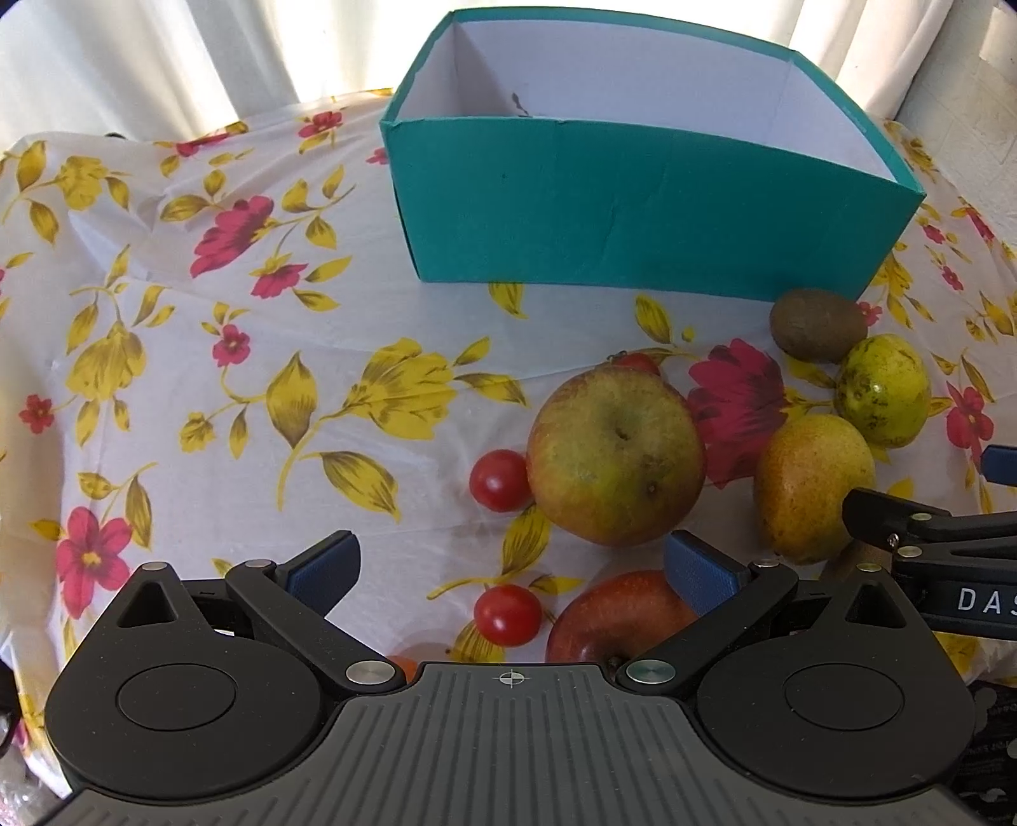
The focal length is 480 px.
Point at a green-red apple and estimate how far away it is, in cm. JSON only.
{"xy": [613, 455], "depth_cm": 15.9}
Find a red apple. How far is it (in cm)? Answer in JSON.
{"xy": [620, 620], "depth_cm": 14.2}
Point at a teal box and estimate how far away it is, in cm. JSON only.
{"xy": [635, 222], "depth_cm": 21.4}
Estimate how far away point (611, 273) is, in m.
0.250
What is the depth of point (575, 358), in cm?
24.3
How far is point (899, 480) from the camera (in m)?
0.203
